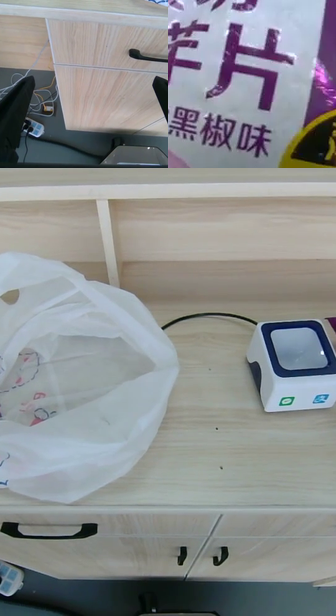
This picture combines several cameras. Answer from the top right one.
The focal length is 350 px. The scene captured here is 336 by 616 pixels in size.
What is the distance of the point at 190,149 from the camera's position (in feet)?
0.26

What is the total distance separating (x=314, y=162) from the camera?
0.08 meters

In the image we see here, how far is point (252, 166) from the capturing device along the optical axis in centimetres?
8.0

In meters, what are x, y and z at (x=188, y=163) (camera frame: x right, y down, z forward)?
(-0.014, 0.018, 0.077)

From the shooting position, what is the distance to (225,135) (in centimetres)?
7.9

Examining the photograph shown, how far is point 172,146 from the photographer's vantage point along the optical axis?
0.08m

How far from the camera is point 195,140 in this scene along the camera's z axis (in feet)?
0.26

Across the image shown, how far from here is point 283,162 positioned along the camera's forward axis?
8.1 centimetres

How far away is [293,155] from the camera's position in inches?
3.23

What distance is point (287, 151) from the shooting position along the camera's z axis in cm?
8.2
